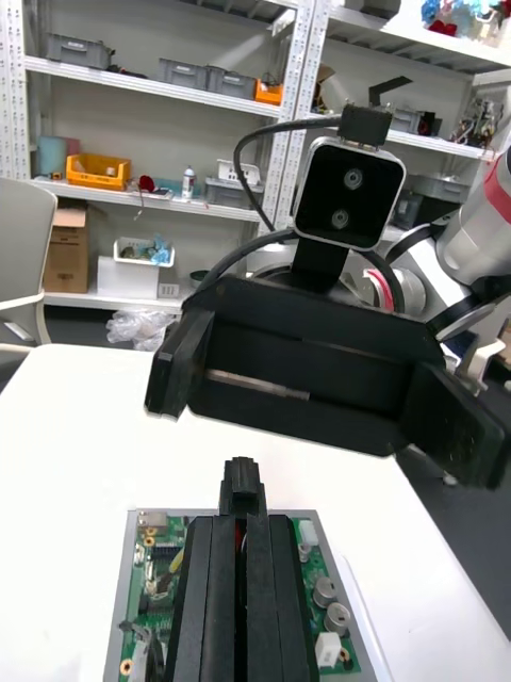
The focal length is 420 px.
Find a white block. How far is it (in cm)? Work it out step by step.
Position in the image: (327, 647)
Edges: (328, 632), (328, 666)
Size in pixels = 666 - 632 = 34 px
Real size ≈ 2.4 cm
Distance = focal length · real size / size in pixels = 420 · 2.4 / 34 = 29.6 cm
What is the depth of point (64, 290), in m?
2.65
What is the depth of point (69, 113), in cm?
256.5
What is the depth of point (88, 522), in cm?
55.1
